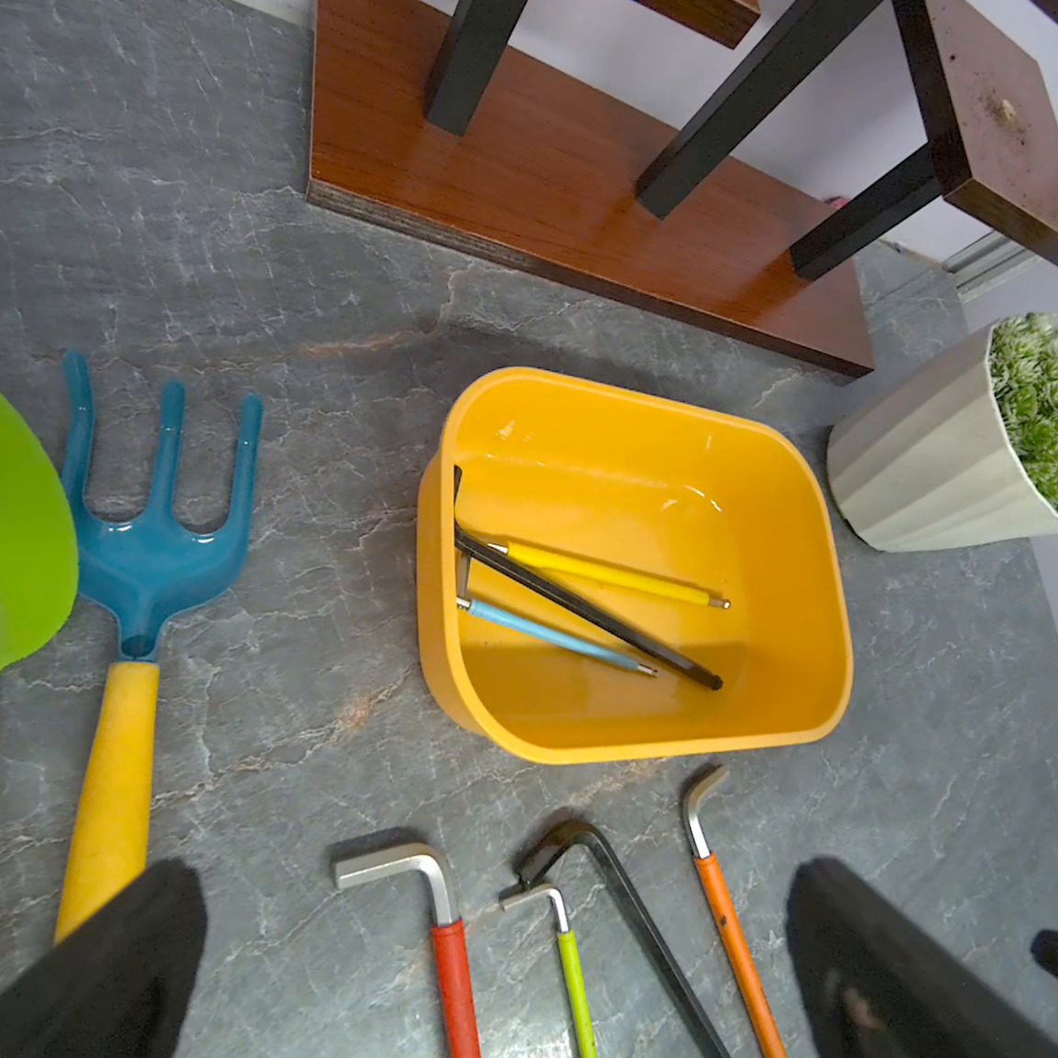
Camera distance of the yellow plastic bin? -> The camera is 39 cm from the yellow plastic bin.
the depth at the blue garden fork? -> Somewhere near 25 cm.
